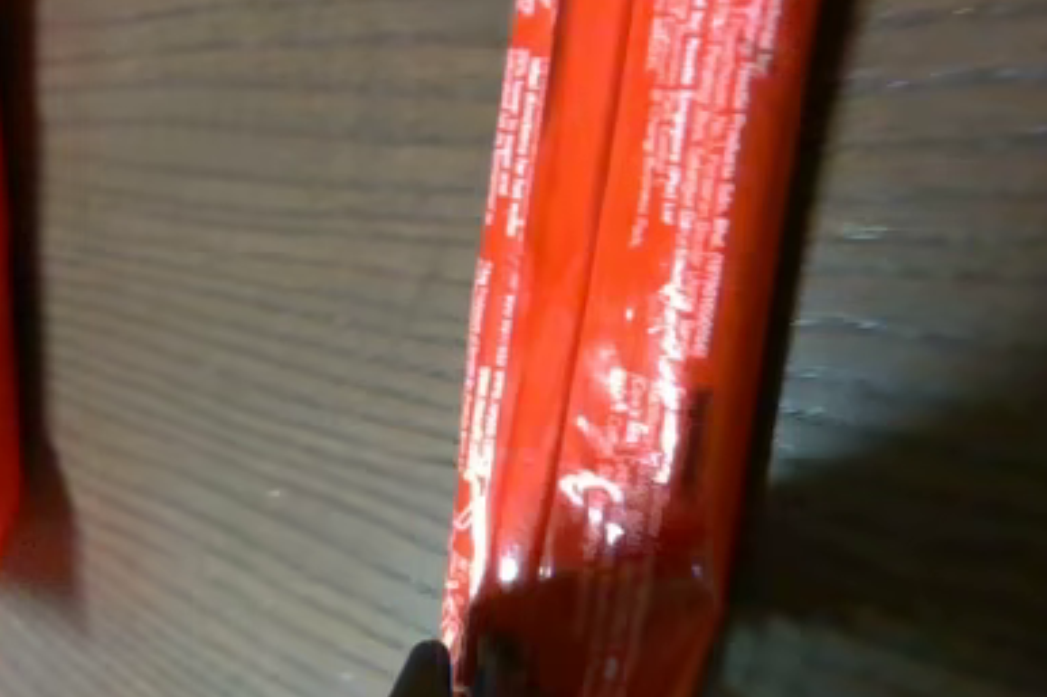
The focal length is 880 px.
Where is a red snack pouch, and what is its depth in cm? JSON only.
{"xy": [630, 253], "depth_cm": 7.9}
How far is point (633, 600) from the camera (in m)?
0.086
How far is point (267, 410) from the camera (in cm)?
13.1
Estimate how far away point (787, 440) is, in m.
0.083
